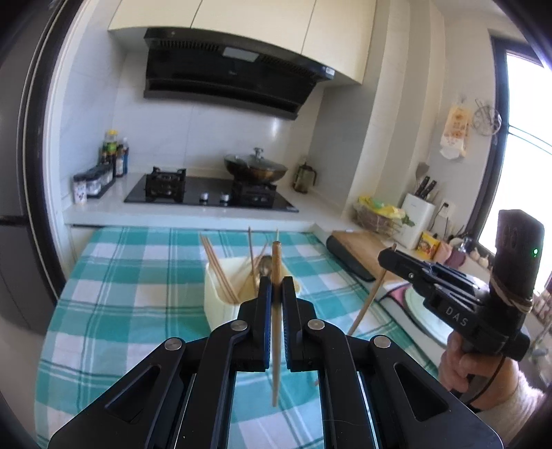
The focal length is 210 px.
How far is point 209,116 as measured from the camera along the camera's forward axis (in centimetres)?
104.9

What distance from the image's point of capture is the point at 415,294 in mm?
517

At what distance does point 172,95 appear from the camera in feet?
2.752

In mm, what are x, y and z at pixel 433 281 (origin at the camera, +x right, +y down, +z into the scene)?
(132, 44, 137)

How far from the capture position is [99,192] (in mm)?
645

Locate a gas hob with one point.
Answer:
(210, 193)

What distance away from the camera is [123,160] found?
0.879 metres

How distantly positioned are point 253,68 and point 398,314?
3.836ft

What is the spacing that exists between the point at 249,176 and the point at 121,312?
2.419 ft

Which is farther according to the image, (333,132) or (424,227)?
(333,132)

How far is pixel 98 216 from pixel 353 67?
131.4cm

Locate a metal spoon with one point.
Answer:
[266,266]

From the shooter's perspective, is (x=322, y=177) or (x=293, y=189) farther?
(x=293, y=189)

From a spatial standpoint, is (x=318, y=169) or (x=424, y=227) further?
(x=318, y=169)

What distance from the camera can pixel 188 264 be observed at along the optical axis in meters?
0.556

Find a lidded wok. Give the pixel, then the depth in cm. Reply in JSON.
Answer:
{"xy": [257, 167], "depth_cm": 88.5}

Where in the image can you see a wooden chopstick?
(275,331)

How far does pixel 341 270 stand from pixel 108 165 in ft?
3.548

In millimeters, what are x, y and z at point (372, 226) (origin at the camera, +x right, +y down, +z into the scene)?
(467, -13, 937)

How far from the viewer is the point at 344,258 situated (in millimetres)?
707

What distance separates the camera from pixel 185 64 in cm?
71.6

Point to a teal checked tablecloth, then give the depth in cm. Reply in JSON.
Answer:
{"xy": [131, 276], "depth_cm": 44.3}

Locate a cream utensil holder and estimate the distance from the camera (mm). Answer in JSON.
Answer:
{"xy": [221, 304], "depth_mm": 314}
